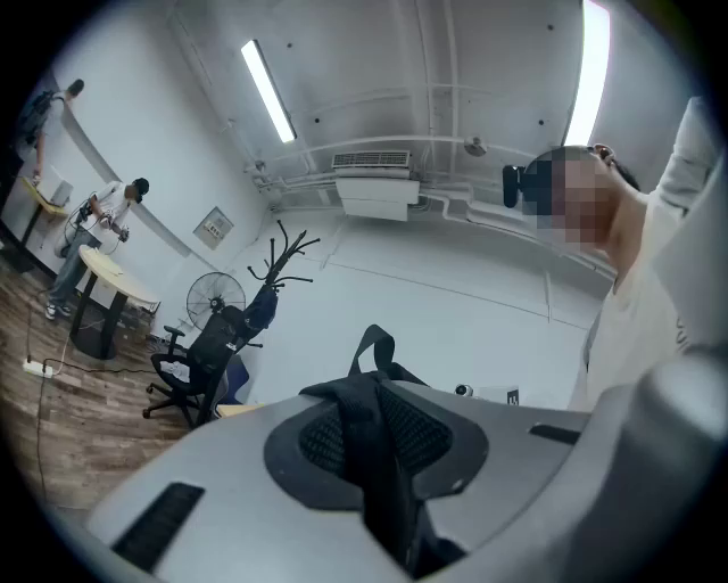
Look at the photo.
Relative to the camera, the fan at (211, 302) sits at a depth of 5.6 ft.
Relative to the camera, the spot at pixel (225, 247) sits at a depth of 7.9 ft.
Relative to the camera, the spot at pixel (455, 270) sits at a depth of 5.4 ft.
